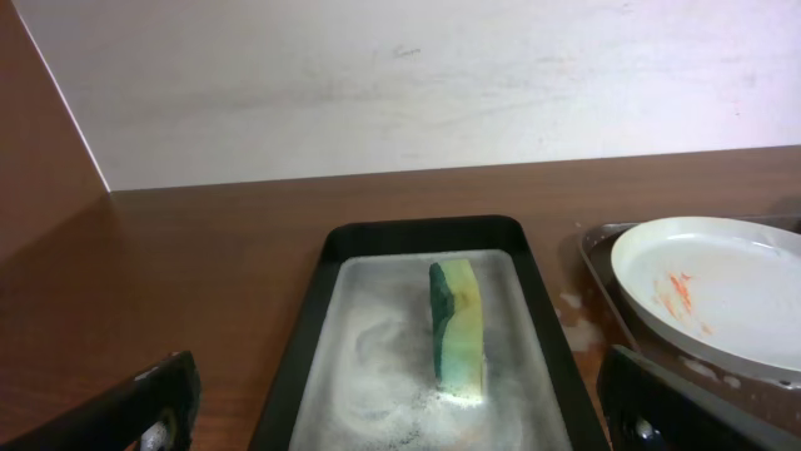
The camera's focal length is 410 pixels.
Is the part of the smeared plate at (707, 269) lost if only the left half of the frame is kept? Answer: Yes.
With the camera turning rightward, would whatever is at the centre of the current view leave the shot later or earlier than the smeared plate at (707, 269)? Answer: Earlier.
